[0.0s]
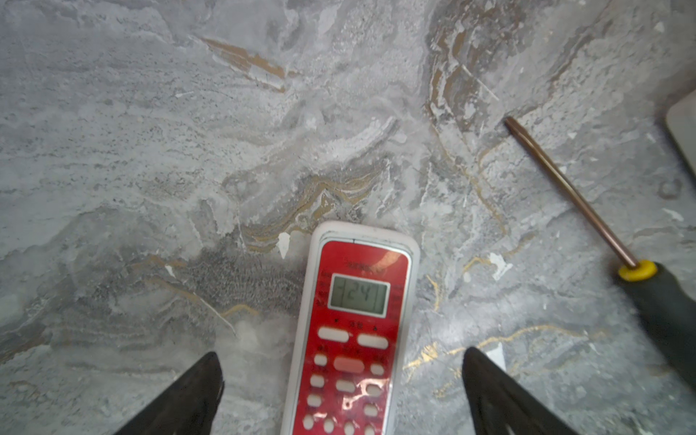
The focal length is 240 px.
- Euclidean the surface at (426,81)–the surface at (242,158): 11 centimeters
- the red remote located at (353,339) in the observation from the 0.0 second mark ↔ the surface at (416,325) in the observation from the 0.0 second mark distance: 4 centimeters
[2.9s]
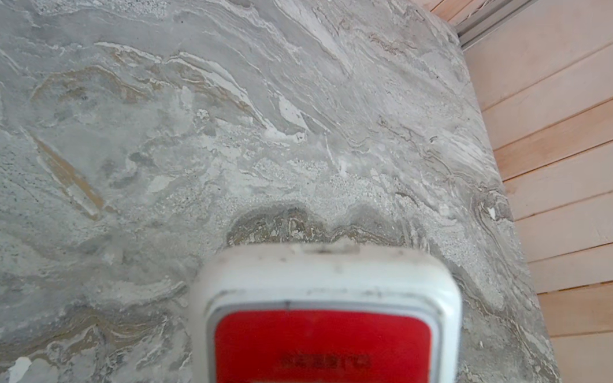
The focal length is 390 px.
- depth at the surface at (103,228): 23 centimeters
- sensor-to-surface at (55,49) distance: 24 centimeters
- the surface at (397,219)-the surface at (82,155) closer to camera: the surface at (82,155)
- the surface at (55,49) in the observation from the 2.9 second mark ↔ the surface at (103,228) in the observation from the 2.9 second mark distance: 11 centimeters
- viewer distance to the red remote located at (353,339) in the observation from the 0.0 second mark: 12 centimeters
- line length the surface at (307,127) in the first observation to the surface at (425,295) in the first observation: 11 centimeters
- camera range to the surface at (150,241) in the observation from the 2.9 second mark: 24 centimeters
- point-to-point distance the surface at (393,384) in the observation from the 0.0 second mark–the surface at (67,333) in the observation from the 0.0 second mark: 17 centimeters
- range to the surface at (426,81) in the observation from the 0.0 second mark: 13 centimeters
